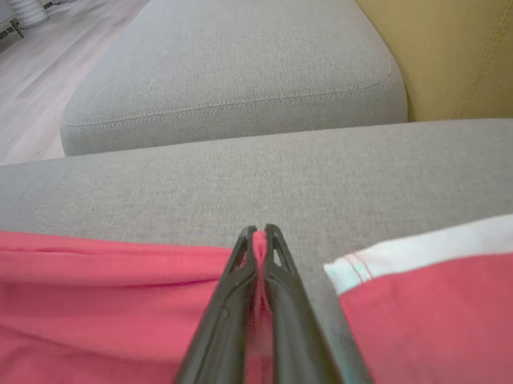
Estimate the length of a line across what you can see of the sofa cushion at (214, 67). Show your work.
Physical span ≈ 48.0 cm
Endpoints: (85, 80), (387, 50)
Span in the image = √((387 − 85)² + (80 − 50)²) = 303 px
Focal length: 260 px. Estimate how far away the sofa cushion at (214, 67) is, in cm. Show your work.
Distance from the camera = focal length × physical span / span in the image = 260 × 48.0 / 303 = 41.2 cm
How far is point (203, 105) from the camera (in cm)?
36.1
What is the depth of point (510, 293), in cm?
9.2
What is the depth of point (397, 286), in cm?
10.3
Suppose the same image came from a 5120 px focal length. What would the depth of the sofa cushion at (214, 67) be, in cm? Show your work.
Distance from the camera = focal length × physical span / span in the image = 5120 × 48.0 / 303 = 811.1 cm
